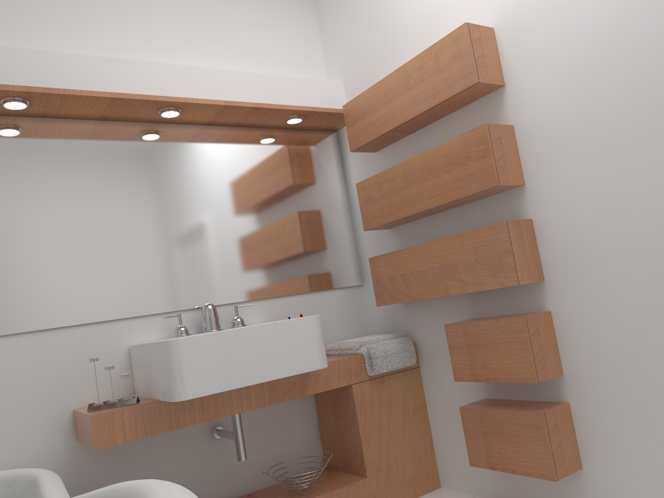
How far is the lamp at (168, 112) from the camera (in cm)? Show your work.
Endpoints: (159, 113), (180, 111)
True span ~ 9.8 cm
Span in pixels = sqrt((180 - 159)**2 + (113 - 111)**2) = 21 px
Focal length ~ 580 px
Distance from the camera = focal length * true span / span in pixels = 580 * 9.8 / 21 = 270.7 cm
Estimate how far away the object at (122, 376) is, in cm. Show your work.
Endpoints: (97, 357), (97, 409)
True span ~ 20.0 cm
Span in pixels = 409 - 357 = 52 px
Distance from the camera = focal length * true span / span in pixels = 580 * 20.0 / 52 = 223.1 cm
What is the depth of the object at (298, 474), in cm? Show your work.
Endpoints: (263, 473), (331, 457)
True span ~ 30.9 cm
Span in pixels = sqrt((331 - 263)**2 + (473 - 457)**2) = 70 px
Distance from the camera = focal length * true span / span in pixels = 580 * 30.9 / 70 = 256.0 cm
